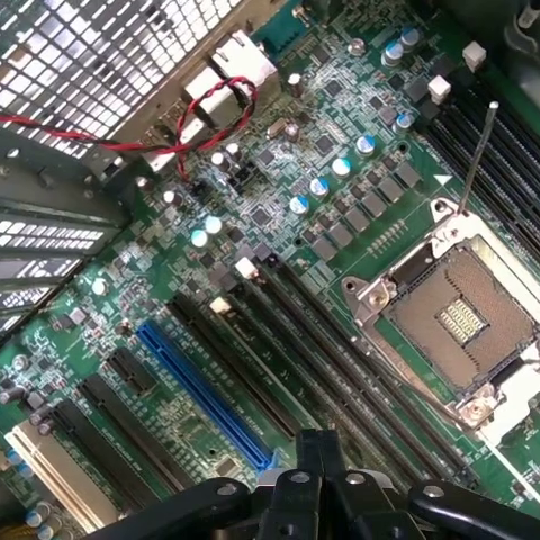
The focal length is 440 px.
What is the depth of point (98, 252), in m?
0.22
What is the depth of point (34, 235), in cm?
16.1
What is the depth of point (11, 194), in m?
0.14
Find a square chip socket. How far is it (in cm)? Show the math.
Position in the image: (464, 315)
Edges: (405, 252), (532, 399)
Size in the image = sqrt((532 - 405)^2 + (399 - 252)^2) = 194 px
Physical size ≈ 8.8 cm
Depth = focal length * physical size / size in the image = 440 * 8.8 / 194 = 20.0 cm
